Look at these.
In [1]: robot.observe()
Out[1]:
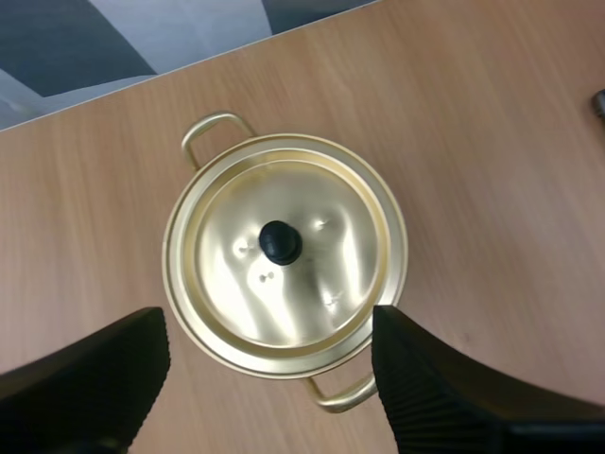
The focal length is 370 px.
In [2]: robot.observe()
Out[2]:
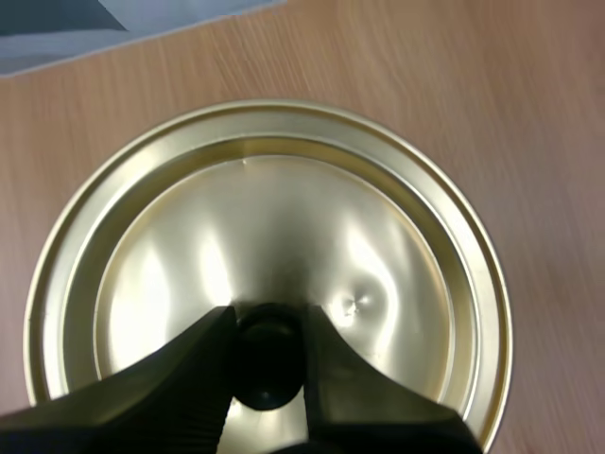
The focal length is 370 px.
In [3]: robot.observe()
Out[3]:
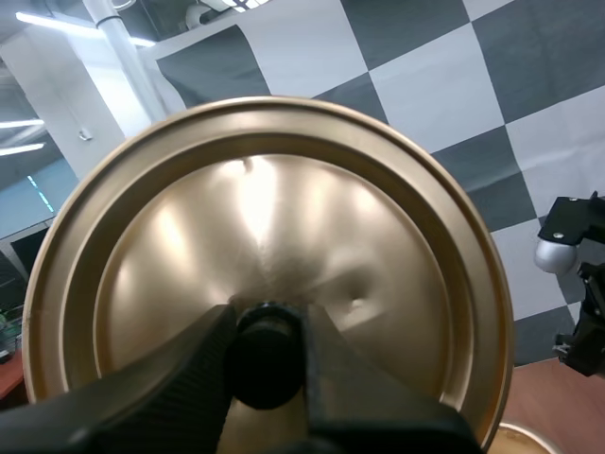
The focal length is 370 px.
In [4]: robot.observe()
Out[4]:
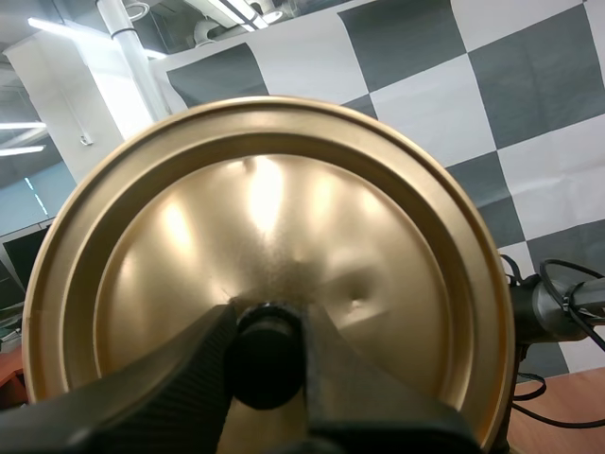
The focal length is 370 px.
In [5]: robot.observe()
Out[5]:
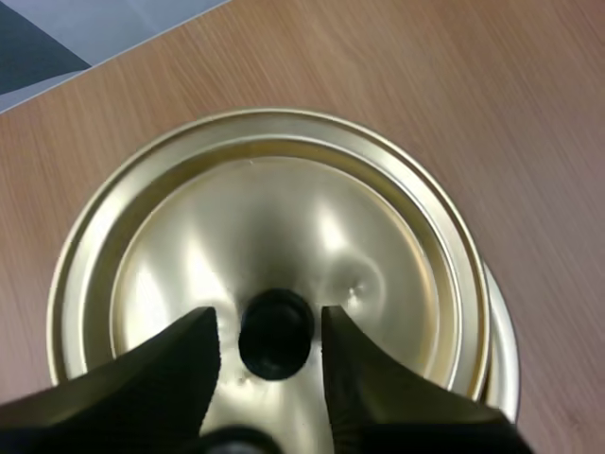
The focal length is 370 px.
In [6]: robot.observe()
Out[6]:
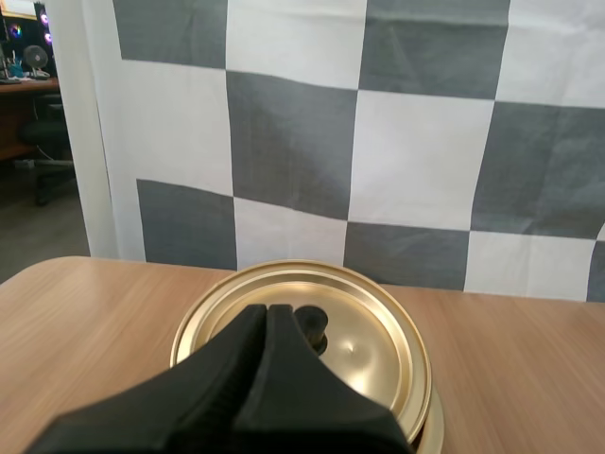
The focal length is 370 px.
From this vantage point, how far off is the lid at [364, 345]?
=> 10.2 inches
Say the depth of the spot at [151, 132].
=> 19.4 inches
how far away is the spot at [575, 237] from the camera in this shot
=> 17.8 inches
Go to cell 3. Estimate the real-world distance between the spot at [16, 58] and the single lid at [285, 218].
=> 193.6 inches
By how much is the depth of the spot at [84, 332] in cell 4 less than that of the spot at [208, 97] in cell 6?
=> 11.9 inches
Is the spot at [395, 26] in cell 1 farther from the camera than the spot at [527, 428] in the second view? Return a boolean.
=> True
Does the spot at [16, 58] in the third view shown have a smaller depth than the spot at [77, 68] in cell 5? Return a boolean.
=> False
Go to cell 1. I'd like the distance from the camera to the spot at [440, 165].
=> 12.5 inches
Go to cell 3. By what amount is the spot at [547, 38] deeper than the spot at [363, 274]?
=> 14.2 inches
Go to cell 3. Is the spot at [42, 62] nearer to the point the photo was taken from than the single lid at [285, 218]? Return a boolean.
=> False
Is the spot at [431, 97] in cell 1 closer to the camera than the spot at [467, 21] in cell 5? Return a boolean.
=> False
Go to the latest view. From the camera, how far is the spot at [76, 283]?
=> 16.9 inches
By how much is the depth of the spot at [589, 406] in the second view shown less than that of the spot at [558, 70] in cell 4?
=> 12.3 inches
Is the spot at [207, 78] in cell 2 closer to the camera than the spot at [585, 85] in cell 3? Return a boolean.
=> True
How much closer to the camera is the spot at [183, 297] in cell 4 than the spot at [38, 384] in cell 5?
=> 3.9 inches
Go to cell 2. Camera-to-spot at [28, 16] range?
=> 12.1 inches
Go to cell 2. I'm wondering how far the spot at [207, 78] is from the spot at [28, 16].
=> 7.3 inches
